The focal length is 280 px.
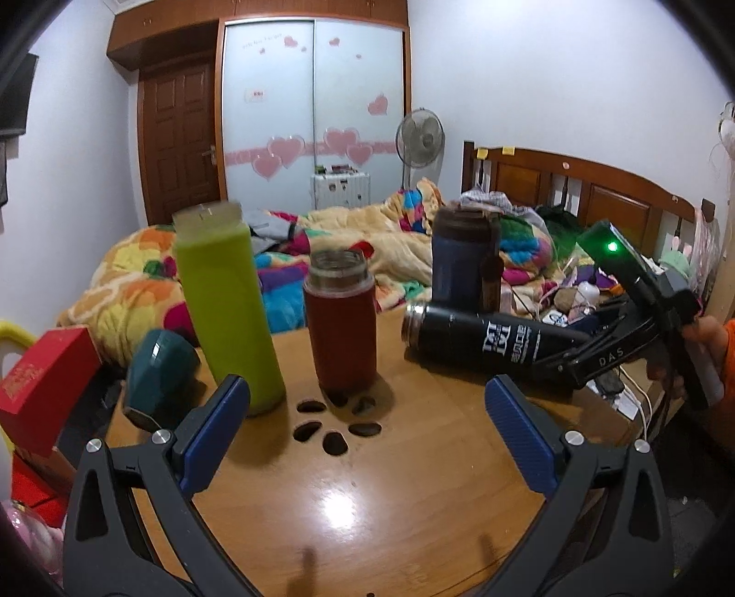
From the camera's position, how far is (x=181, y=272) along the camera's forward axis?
0.547 ft

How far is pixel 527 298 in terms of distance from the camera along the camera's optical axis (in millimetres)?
704

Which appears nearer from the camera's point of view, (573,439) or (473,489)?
(573,439)

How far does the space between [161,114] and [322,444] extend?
294.6 centimetres

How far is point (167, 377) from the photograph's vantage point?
199 mm

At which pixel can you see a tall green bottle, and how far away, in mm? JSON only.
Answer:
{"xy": [230, 312], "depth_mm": 186}

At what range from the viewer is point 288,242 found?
0.775m

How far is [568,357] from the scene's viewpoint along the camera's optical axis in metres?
0.181

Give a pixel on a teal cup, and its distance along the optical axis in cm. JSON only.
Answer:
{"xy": [159, 372], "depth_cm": 19.4}

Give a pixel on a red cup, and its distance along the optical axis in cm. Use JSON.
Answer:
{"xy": [342, 326], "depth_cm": 22.1}

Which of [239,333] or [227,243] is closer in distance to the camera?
[227,243]

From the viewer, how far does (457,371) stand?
28.0 cm

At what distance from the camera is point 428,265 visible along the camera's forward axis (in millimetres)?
697

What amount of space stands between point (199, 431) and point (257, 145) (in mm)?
2190

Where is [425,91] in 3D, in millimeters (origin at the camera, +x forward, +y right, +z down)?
(1759, 452, -1618)

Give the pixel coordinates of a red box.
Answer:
(42, 386)

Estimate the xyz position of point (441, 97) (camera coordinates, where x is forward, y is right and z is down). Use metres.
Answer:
(1.621, 0.533, -1.450)

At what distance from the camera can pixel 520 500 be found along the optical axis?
0.470 ft

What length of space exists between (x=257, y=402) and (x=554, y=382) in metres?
0.290

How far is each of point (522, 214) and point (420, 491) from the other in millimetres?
900

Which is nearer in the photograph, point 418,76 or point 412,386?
point 412,386
